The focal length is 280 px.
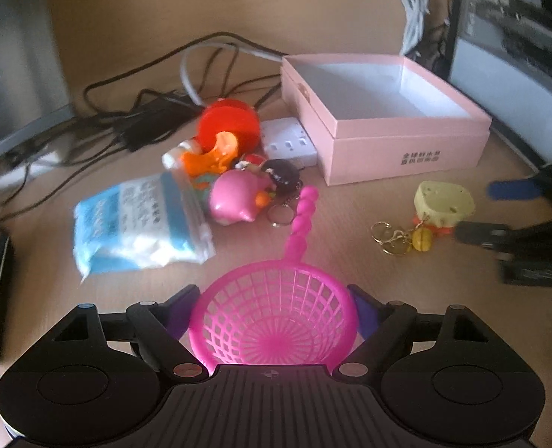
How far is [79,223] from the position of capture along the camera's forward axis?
0.616 feet

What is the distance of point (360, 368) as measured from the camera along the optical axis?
0.204 feet

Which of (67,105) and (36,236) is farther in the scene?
(36,236)

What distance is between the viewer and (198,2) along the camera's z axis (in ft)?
0.915

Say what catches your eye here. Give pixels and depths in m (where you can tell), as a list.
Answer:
- pink net strainer (273, 322)
- pink pig toy (235, 198): 0.211 m
- box (400, 149): 0.235 m
- red-orange toy (228, 127): 0.259 m
- white power strip (288, 142): 0.276 m
- blue tissue pack (138, 221): 0.185 m

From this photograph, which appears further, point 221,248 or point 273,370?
point 221,248

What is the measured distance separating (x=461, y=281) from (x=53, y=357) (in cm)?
24.7

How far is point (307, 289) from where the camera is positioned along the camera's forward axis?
0.136m

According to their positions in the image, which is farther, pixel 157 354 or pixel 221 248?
pixel 221 248

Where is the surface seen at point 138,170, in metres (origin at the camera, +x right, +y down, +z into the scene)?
(-0.158, -0.061, 0.291)

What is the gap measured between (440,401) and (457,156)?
288 millimetres

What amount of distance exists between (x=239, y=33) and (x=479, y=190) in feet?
1.215

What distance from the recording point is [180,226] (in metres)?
0.194

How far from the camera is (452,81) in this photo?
351 millimetres

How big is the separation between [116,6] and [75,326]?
1.293 ft

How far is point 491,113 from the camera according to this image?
0.966ft

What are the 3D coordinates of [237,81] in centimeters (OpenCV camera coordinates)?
(-5.8, -21.6, 38.5)

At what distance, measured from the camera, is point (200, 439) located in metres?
0.039
